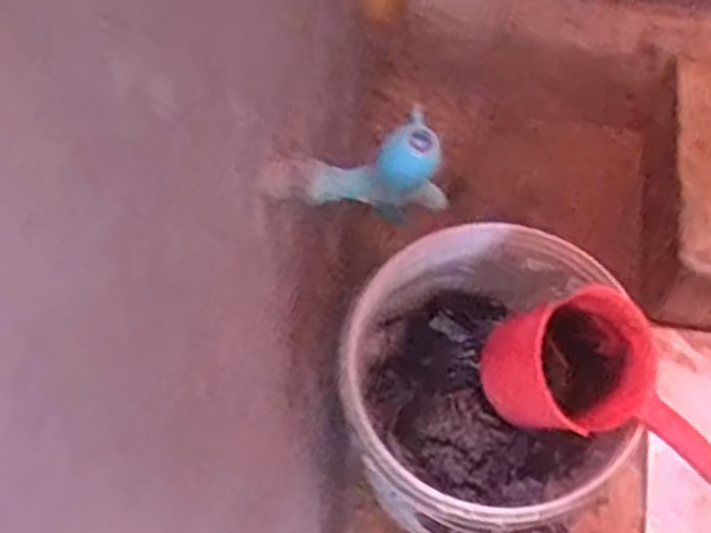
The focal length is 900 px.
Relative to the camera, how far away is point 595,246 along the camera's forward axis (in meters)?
1.356

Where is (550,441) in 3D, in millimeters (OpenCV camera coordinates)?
(197, 177, 905)

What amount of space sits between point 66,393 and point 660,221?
39.37 inches

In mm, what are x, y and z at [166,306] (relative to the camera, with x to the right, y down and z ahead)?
(-93, 20, 444)

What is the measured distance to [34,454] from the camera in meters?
0.292

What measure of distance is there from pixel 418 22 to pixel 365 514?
70.3cm

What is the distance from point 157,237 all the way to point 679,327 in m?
1.051

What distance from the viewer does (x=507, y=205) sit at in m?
1.375

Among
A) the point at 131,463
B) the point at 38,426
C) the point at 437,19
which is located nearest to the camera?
the point at 38,426

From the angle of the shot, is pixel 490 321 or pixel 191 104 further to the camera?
pixel 490 321

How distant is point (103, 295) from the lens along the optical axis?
346 millimetres

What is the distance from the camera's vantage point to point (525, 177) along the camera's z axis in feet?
4.349

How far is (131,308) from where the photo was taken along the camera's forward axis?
15.15 inches

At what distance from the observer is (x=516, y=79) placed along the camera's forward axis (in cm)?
137.3

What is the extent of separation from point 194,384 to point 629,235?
3.111ft

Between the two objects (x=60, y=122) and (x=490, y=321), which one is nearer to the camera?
(x=60, y=122)

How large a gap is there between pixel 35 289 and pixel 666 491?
3.584ft

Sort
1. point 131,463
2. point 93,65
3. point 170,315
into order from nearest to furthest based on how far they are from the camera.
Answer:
point 93,65 → point 131,463 → point 170,315

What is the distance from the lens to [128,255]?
0.373m

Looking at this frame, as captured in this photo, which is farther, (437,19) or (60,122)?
(437,19)

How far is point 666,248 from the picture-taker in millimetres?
1205

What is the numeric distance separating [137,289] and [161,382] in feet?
0.237

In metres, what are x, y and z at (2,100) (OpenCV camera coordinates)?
(-0.102, -0.048, 0.263)
